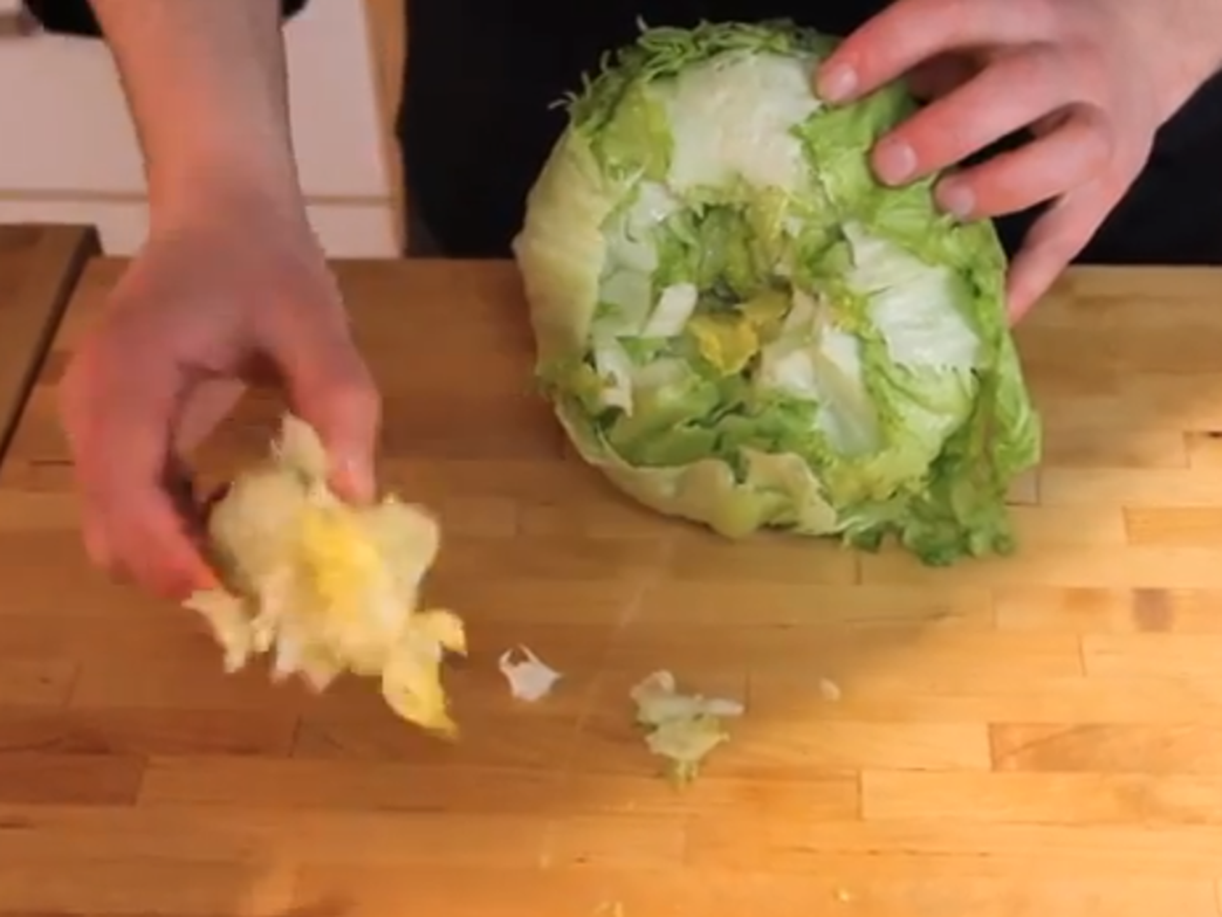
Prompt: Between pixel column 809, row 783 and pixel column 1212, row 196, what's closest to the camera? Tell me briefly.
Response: Pixel column 809, row 783, by the look of it.

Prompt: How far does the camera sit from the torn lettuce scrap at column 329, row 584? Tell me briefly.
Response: Approximately 40.4 inches.

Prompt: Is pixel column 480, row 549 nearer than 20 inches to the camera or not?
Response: No

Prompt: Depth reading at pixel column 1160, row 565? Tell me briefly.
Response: Estimated at 44.4 inches.

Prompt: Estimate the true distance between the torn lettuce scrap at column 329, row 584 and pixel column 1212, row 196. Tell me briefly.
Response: About 19.4 inches, straight-line.

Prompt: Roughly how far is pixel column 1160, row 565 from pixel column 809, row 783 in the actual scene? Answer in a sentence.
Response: I get 6.5 inches.

